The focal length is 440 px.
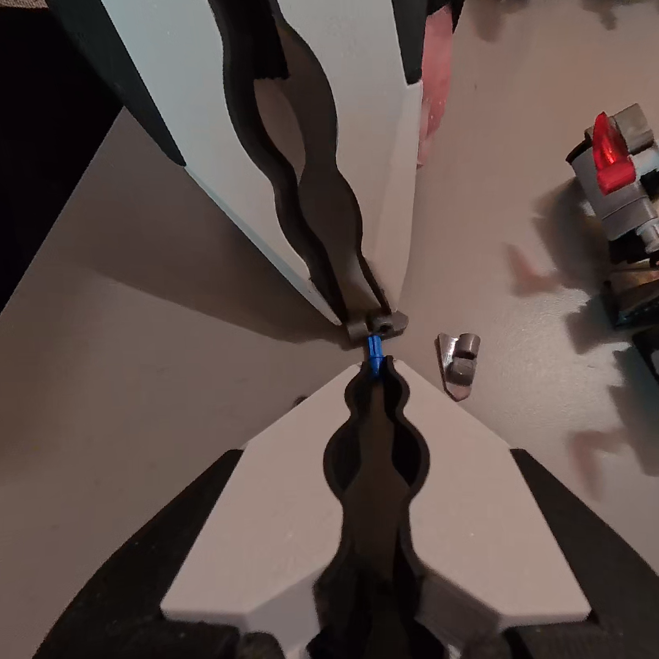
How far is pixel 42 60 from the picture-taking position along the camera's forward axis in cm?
32.3

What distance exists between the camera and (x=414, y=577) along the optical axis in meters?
0.064

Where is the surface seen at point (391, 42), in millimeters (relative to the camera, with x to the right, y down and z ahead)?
(15, -62, 111)

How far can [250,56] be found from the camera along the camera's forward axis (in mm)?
133

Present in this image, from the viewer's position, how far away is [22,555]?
144mm

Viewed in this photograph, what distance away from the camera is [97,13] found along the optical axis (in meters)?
0.125

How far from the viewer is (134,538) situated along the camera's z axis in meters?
0.073

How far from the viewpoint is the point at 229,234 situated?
0.186m

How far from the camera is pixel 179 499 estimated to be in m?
0.081

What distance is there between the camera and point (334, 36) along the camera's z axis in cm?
11.4
